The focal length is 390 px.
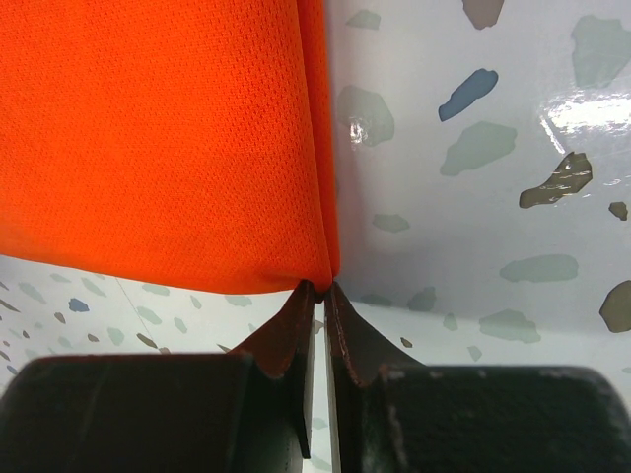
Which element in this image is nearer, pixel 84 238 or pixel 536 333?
pixel 536 333

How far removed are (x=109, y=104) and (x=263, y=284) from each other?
0.076 m

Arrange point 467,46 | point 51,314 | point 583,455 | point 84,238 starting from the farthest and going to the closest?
1. point 51,314
2. point 84,238
3. point 467,46
4. point 583,455

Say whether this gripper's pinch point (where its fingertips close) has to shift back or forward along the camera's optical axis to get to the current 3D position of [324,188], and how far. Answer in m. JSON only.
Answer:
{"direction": "back", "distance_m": 0.030}

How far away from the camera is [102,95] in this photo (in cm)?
11.7

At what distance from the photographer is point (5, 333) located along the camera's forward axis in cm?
29.4

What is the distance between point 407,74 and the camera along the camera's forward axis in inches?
3.87

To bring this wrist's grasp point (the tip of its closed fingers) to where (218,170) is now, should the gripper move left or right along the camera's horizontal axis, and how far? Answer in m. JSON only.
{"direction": "left", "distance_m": 0.030}

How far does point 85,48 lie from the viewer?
11.0 cm

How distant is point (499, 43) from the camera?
0.288ft

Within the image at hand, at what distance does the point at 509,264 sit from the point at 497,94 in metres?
0.052

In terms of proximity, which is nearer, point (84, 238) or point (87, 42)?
point (87, 42)

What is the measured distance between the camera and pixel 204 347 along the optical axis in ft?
0.679

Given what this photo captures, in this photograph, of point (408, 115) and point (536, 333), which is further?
point (536, 333)

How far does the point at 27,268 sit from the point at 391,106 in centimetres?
23.2

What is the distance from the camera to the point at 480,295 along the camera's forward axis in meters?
0.129

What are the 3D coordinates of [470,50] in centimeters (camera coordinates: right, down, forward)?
(3.5, -4.5, 9.1)

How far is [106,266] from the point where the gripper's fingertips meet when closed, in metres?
0.089

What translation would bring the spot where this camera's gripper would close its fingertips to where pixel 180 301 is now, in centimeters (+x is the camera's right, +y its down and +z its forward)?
(-6.9, 1.1, 4.1)

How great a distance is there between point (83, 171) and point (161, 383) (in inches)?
5.17

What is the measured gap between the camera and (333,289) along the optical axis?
133mm

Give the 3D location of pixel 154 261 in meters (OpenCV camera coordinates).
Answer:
(-0.064, 0.007, 0.147)

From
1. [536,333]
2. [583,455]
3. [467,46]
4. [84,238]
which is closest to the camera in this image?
[583,455]

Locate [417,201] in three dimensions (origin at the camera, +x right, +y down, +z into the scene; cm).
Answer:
(2.8, -1.2, 11.7)

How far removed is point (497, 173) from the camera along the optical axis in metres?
0.105

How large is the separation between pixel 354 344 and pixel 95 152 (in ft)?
0.358
